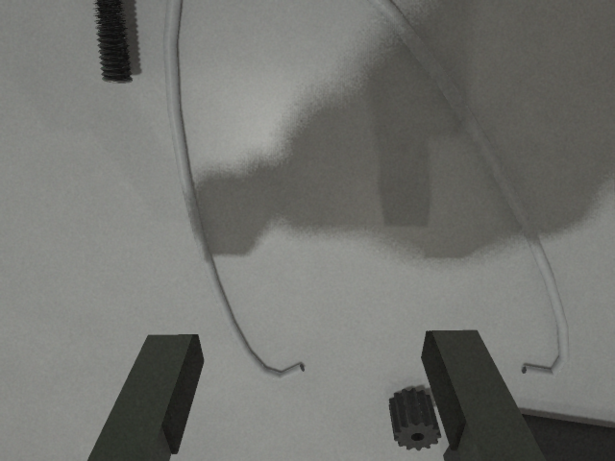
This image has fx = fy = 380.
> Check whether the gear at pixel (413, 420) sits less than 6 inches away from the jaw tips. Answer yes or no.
yes
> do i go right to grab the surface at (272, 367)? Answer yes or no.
no
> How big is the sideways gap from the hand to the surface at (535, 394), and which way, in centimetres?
right 10.1 centimetres
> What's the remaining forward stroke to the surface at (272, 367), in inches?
approx. 1.6 inches
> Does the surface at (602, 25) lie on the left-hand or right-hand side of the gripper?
right
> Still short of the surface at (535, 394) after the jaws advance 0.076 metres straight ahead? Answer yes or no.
no
